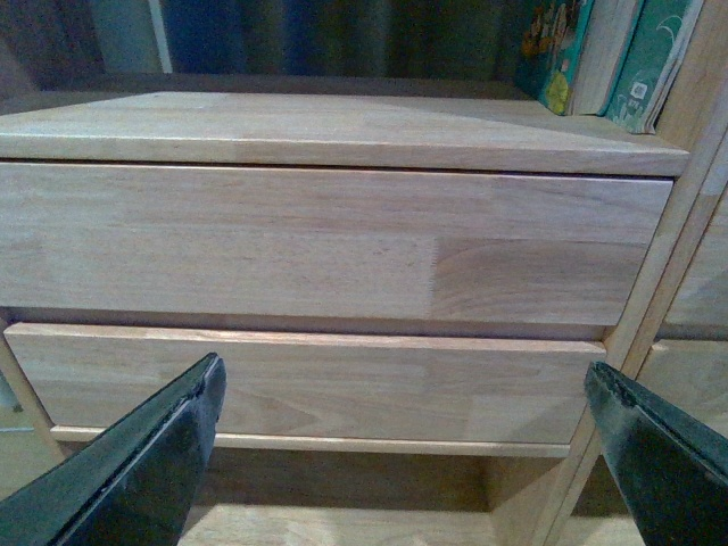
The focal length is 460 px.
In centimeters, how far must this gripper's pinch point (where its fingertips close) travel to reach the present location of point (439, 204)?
25.6

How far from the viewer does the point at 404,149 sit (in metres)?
0.321

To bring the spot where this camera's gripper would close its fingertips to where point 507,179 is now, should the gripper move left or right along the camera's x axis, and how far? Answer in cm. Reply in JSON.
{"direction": "right", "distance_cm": 9.6}

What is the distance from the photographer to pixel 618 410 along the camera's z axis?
9.0cm

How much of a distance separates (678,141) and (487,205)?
14.3 cm

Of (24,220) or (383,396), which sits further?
(383,396)

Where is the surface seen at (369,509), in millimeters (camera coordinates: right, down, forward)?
(9, 354, 697)

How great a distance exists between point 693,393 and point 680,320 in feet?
0.338

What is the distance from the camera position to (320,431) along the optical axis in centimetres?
48.9

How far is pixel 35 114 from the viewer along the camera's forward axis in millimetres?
381

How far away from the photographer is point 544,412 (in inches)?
18.16

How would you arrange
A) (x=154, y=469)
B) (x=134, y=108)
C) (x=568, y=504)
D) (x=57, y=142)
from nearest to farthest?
(x=154, y=469), (x=57, y=142), (x=134, y=108), (x=568, y=504)

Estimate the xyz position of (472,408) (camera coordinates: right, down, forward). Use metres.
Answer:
(0.111, 0.132, 0.461)

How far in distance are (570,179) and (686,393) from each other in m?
0.278

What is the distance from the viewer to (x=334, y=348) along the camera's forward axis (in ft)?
1.384

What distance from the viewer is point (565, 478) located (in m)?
0.519

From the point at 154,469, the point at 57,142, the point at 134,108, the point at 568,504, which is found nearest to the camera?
the point at 154,469

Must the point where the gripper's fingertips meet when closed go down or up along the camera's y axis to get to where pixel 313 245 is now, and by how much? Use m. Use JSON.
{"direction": "up", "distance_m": 0.049}

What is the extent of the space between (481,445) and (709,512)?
45.2cm

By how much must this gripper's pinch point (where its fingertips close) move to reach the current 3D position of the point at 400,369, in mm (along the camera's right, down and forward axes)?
(27, 64, 332)

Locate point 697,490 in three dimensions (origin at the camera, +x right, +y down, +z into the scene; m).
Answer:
(0.053, 0.034, 0.072)

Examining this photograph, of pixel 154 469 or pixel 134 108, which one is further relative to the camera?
pixel 134 108

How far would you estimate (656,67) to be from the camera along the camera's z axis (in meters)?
0.332

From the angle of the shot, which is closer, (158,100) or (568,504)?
(158,100)

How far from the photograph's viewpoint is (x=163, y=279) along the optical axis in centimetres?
38.6

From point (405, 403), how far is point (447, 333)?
0.090 metres

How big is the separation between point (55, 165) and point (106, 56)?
0.362 meters
